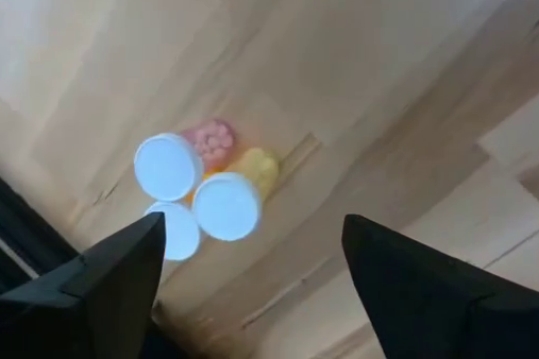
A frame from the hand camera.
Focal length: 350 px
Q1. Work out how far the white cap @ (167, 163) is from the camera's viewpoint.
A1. Somewhere near 14.0 cm.

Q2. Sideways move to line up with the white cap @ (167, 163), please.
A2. Roughly 3.5 cm left for the white cap @ (167, 163).

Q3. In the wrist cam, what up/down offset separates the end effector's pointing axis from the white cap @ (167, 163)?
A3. Move 1.1 cm up.

